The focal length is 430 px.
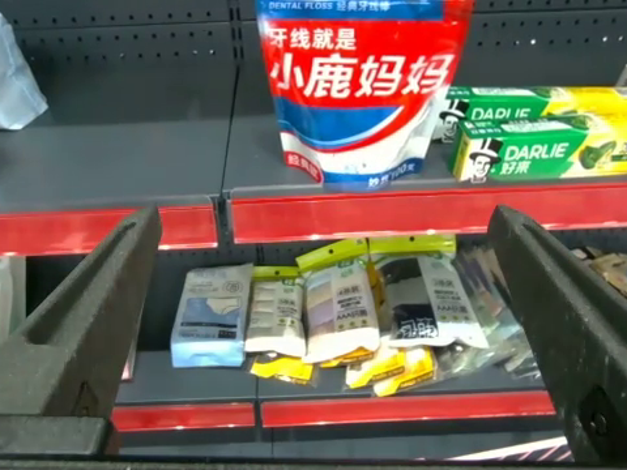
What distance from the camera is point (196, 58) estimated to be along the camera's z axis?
57.3cm

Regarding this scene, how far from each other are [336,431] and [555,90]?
60.2 centimetres

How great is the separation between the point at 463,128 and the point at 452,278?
16.68 inches

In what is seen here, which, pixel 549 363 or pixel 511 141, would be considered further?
pixel 511 141

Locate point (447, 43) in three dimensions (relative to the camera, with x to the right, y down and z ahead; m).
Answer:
(0.093, -0.133, 0.304)

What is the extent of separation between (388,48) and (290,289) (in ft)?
1.741

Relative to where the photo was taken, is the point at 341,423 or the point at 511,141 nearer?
the point at 511,141

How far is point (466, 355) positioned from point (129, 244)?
26.35 inches

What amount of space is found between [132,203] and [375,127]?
213 mm

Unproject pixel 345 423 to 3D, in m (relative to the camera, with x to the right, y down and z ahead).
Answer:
(0.051, 0.308, 0.707)

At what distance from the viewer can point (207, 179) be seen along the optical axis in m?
0.388

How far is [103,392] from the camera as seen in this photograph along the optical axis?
0.085 metres

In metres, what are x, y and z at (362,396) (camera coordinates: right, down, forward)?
(0.076, 0.256, 0.689)

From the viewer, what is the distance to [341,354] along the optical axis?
0.686 m

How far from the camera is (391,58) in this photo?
30.7cm

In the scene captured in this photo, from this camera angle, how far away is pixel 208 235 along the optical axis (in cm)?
37.1

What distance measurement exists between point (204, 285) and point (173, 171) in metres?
0.402

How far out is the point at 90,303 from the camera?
85mm

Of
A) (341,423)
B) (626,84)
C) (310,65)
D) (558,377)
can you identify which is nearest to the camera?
(558,377)

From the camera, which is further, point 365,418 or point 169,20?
point 365,418

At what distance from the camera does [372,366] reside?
68.1 centimetres

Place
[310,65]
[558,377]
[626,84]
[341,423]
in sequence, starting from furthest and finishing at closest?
[341,423], [626,84], [310,65], [558,377]

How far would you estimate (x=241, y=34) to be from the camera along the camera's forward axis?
561 millimetres
